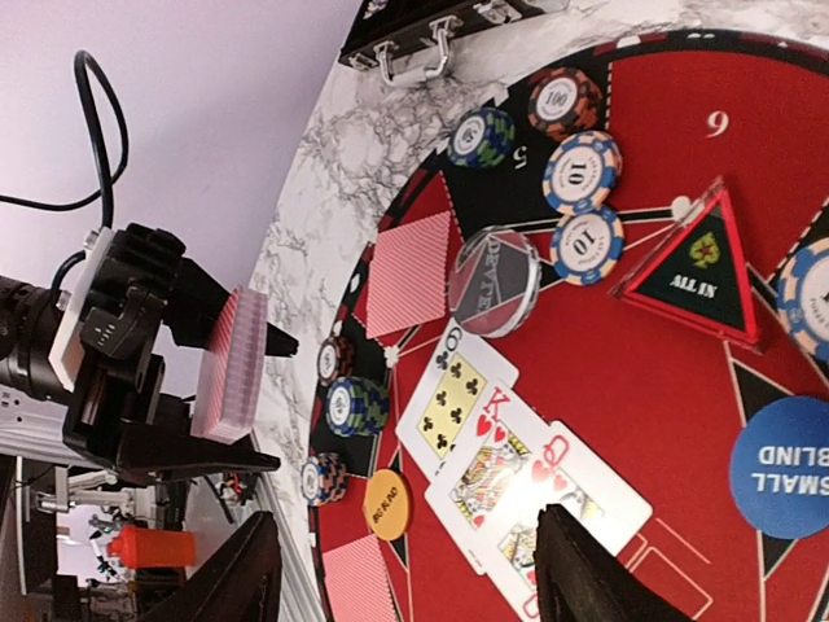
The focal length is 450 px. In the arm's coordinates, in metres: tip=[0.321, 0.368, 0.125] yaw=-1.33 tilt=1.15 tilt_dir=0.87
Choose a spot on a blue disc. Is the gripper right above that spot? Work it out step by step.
Blue disc: pixel (779, 473)
Spot straight below the gripper: (624, 493)
Offset right in the picture: about 0.065 m
Offset up in the picture: about 0.000 m
Picture right, in the arm's axes = (cos(yaw), sin(yaw)) = (cos(-1.33), sin(-1.33)) = (0.238, -0.971)
Picture up, in the arm's axes = (-sin(yaw), cos(yaw)) = (0.971, 0.238)
Move = offset right * picture right + offset up * picture up = 0.065 * (0.238, -0.971) + 0.000 * (0.971, 0.238) = (0.015, -0.063) m
New position = tip + move = (0.321, 0.368) + (0.015, -0.063) = (0.336, 0.305) m
Length of the move = sqrt(0.015^2 + (-0.063)^2) = 0.065 m
Lined up (within 0.02 m)? 0.065 >= 0.02, so no
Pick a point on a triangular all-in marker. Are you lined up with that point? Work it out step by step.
Triangular all-in marker: pixel (692, 281)
Spot straight below the gripper: (624, 493)
Offset right in the picture: about 0.044 m
Offset up in the picture: about 0.076 m
Picture right, in the arm's axes = (cos(yaw), sin(yaw)) = (cos(-1.33), sin(-1.33)) = (0.238, -0.971)
Picture up, in the arm's axes = (-sin(yaw), cos(yaw)) = (0.971, 0.238)
Move = offset right * picture right + offset up * picture up = 0.044 * (0.238, -0.971) + 0.076 * (0.971, 0.238) = (0.084, -0.025) m
New position = tip + move = (0.321, 0.368) + (0.084, -0.025) = (0.405, 0.343) m
Length of the move = sqrt(0.084^2 + (-0.025)^2) = 0.088 m
Lined up (within 0.02 m)? 0.088 >= 0.02, so no
